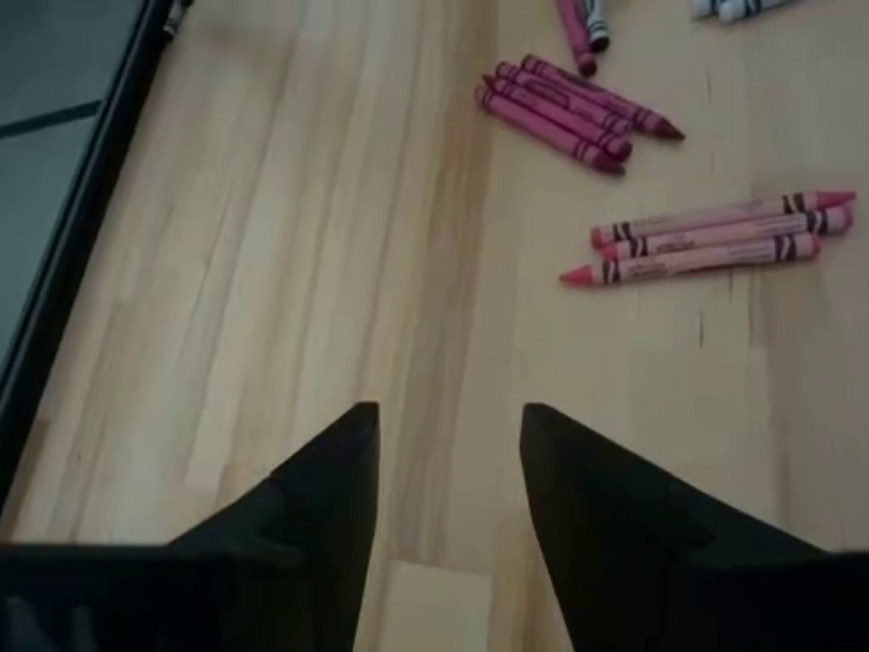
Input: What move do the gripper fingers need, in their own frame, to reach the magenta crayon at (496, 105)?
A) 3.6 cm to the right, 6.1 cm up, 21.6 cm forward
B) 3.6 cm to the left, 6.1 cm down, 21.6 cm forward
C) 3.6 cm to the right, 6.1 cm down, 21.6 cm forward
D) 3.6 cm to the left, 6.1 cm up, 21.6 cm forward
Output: A) 3.6 cm to the right, 6.1 cm up, 21.6 cm forward
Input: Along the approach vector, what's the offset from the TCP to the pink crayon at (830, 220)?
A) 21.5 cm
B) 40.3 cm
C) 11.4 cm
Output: C) 11.4 cm
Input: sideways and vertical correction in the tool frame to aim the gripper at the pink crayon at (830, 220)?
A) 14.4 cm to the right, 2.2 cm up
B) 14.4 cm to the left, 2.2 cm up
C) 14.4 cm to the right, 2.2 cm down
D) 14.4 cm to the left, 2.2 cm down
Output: A) 14.4 cm to the right, 2.2 cm up
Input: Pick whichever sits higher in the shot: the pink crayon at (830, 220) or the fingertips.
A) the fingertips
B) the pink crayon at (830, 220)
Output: B) the pink crayon at (830, 220)
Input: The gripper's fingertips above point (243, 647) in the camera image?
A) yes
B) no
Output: A) yes
